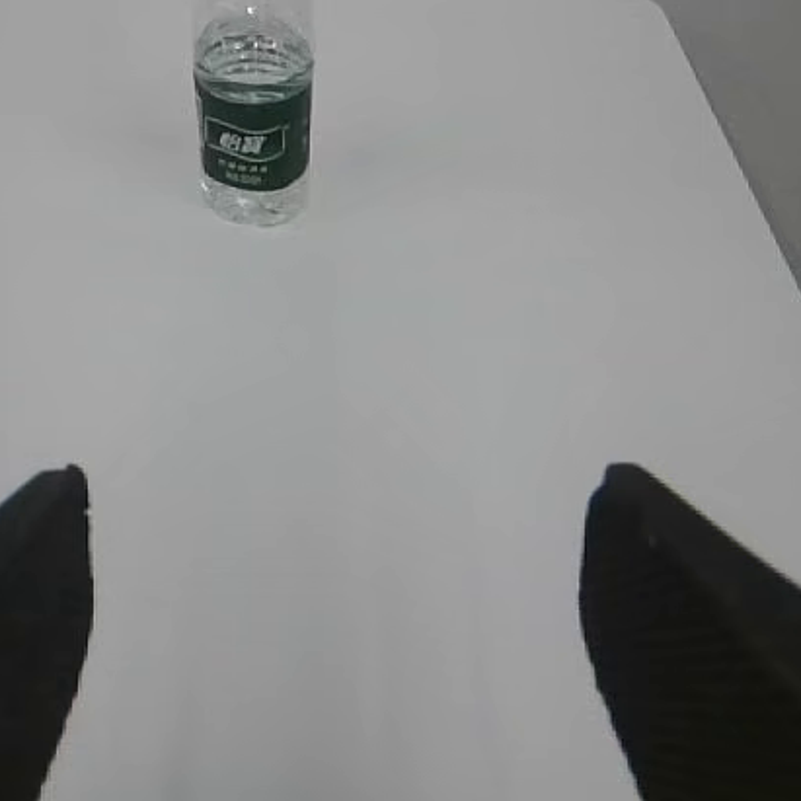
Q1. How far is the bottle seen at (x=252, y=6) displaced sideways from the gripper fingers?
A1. Left: 3.0 cm

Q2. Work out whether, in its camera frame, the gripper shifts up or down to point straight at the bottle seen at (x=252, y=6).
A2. Up

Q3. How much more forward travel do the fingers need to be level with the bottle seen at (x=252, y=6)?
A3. 36.0 cm

